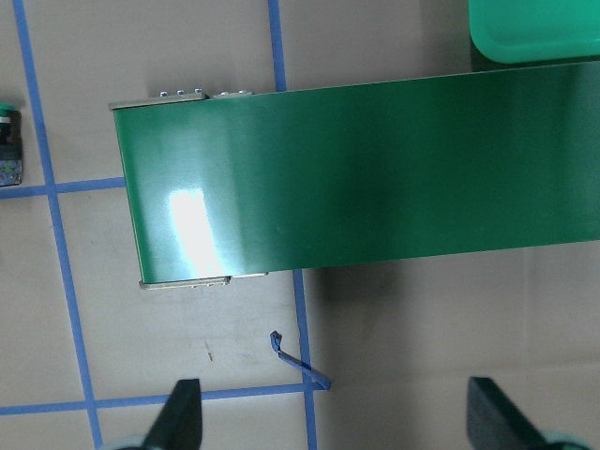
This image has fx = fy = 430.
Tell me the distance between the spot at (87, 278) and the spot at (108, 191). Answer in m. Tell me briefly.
That's roughly 0.095 m.
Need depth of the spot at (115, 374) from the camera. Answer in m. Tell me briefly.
Close to 0.471 m.
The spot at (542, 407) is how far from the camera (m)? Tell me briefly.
That's 0.480 m.
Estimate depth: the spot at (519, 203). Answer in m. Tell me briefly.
0.368 m.
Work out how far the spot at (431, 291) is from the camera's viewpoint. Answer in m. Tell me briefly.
The camera is 0.457 m from the spot at (431, 291).
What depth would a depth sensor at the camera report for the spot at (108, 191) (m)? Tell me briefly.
Maybe 0.438 m.
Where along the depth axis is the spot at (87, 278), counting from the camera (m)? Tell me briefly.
Looks like 0.452 m.
